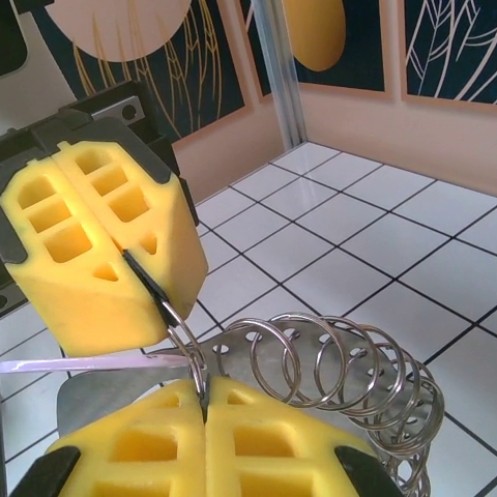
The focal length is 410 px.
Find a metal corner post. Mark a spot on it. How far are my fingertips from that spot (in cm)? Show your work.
Where the fingertips would meet: pixel (206, 403), depth ≈ 9.3 cm
Metal corner post: pixel (270, 16), depth ≈ 75.4 cm
Ahead = object depth - fingertip depth = 75.4 - 9.3 = 66.1 cm
Right of the fingertips ≈ 13.4 cm
Down from the fingertips ≈ -47.4 cm
Distance = sqrt(ahead^2 + right^2 + down^2) = sqrt(66.1^2 + 13.4^2 + (-47.4)^2) = 82.4 cm
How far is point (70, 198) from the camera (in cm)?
11.2
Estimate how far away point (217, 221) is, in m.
0.727
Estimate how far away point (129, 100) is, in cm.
16.3
